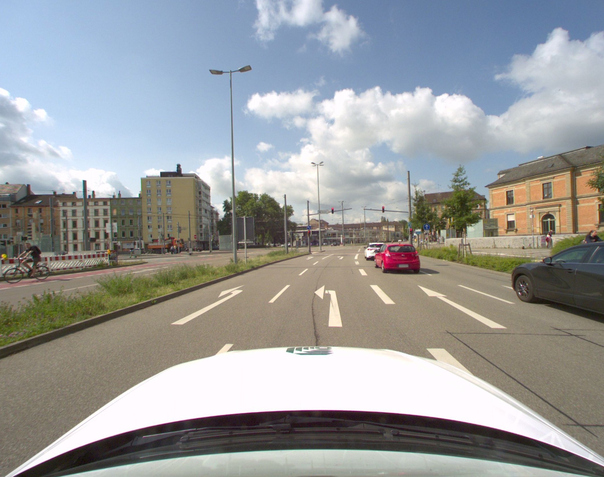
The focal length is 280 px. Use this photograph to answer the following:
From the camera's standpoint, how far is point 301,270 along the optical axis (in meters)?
14.9

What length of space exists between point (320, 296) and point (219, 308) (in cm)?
272

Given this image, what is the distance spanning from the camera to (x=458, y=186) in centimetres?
1807

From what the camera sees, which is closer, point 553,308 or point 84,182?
point 553,308

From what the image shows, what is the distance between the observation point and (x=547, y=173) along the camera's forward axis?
139 feet

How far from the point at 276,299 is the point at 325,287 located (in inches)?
92.5

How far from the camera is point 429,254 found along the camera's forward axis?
23983mm

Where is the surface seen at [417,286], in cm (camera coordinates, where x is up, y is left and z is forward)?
(-158, -381, 915)

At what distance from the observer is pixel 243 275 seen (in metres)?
13.1

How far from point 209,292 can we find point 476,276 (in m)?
10.6

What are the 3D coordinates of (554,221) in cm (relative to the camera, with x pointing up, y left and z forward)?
(277, -4239, 4621)

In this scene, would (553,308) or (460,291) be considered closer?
(553,308)

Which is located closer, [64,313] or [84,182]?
[64,313]

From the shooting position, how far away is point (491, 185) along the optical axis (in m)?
51.6

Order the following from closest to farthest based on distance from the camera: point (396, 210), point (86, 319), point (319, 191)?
point (86, 319), point (396, 210), point (319, 191)

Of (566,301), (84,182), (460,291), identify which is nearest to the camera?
(566,301)

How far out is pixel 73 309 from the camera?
19.6 ft

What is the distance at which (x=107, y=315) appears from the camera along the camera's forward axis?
226 inches

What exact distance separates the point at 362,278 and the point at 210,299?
20.5ft

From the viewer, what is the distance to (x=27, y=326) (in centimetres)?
490

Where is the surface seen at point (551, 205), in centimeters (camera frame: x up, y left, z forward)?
(497, -3793, 4181)

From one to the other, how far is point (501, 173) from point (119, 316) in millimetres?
63778

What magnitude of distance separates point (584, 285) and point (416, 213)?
2413 centimetres
